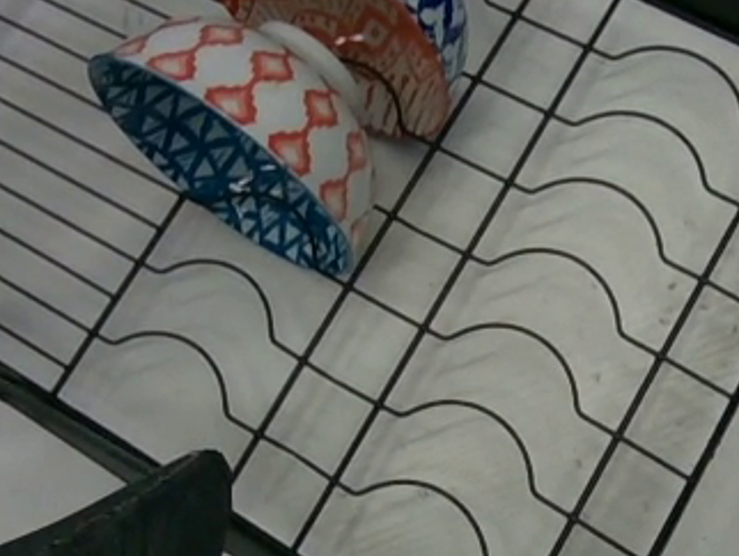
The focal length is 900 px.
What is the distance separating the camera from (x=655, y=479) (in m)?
0.335

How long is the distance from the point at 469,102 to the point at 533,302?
0.098 m

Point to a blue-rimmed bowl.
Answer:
(230, 125)

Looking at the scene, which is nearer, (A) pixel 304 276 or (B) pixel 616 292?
(B) pixel 616 292

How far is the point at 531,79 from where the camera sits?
0.405 metres

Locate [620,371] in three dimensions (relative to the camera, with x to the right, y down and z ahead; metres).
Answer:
(0.102, 0.037, 0.353)

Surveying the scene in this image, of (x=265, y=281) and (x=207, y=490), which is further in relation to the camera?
(x=265, y=281)

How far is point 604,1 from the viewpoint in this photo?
40.9 centimetres

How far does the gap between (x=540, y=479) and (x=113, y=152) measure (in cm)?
25.4

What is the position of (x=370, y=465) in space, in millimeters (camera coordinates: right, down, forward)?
(1, 77, 370)

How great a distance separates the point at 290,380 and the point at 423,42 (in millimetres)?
150

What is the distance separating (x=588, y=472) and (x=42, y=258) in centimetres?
26.7

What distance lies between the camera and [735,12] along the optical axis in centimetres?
35.8

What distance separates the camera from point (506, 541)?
34.4 centimetres

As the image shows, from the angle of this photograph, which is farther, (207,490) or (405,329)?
(405,329)

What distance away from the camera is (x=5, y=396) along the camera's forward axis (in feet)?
1.157

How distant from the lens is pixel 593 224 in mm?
377

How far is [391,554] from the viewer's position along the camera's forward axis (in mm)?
355
